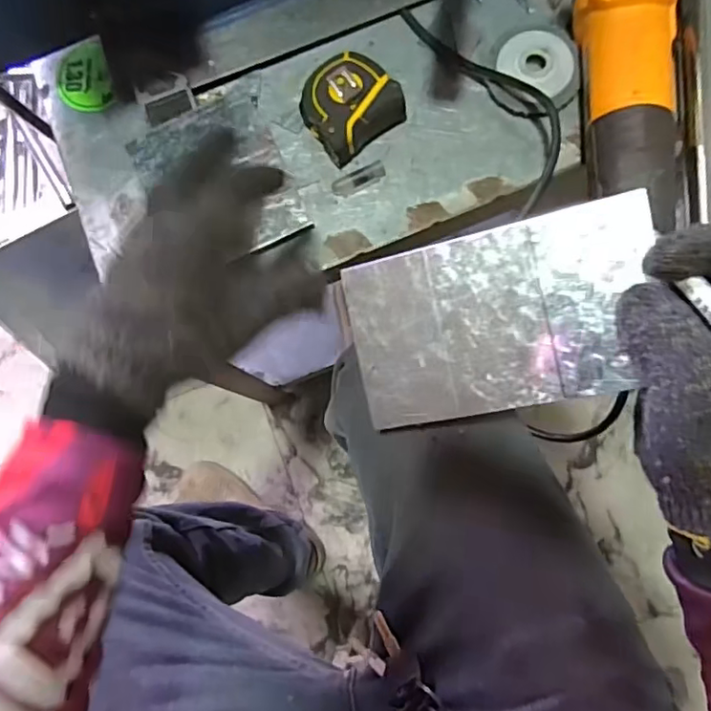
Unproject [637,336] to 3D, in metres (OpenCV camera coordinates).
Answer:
(0.136, -0.009, 0.281)

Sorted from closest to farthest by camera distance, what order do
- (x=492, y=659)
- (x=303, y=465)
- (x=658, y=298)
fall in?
(x=658, y=298)
(x=492, y=659)
(x=303, y=465)

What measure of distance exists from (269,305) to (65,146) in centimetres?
29.5

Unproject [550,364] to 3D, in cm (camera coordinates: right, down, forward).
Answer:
(10.6, 0.5, 31.5)

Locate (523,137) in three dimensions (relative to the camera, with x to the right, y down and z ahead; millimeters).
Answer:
(135, -176, 469)

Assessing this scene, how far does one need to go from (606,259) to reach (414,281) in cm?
10.2

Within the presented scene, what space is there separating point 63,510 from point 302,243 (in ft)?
0.872

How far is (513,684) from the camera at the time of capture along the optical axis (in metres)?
0.365

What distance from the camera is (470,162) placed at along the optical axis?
471mm

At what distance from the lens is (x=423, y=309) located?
1.098ft

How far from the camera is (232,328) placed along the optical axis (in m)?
0.319

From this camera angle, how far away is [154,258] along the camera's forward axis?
0.313m

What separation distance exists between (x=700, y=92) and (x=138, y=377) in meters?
0.453

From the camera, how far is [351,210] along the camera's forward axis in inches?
18.55

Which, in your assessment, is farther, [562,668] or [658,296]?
[562,668]

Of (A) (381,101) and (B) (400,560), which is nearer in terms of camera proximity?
(B) (400,560)

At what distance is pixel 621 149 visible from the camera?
0.407 metres

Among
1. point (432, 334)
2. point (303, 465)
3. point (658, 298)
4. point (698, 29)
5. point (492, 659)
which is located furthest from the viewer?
point (303, 465)

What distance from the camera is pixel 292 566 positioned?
2.728 feet

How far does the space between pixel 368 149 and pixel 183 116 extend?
154 mm

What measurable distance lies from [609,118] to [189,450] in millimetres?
792

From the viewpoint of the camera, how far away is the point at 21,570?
0.898 ft

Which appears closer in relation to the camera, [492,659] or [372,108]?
[492,659]
